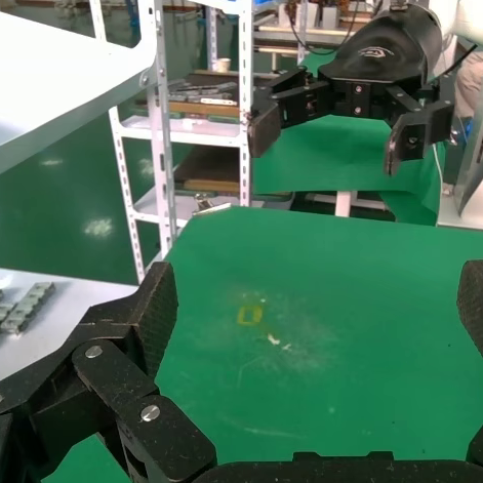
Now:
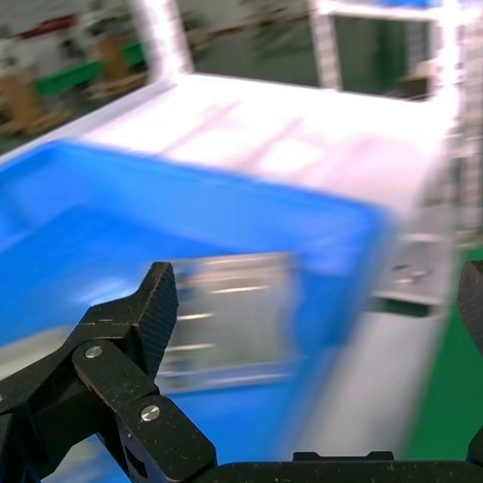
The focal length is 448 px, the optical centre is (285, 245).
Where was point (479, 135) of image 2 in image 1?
[250, 127]
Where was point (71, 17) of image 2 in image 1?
out of view
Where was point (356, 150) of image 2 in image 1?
[38, 81]
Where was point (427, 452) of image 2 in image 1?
hidden
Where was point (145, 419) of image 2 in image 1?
on the gripper
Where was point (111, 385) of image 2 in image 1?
on the gripper
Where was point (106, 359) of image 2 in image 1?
on the gripper
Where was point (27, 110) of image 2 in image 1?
out of view
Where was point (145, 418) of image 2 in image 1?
on the gripper
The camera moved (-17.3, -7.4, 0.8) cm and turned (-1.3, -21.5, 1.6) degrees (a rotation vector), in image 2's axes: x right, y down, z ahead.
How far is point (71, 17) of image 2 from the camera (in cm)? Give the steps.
Same point in image 1: out of view, so can't triangulate
Depth ≈ 371.0 cm
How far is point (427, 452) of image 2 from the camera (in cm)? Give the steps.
Same point in image 1: hidden, so can't triangulate
Depth ≈ 48.6 cm
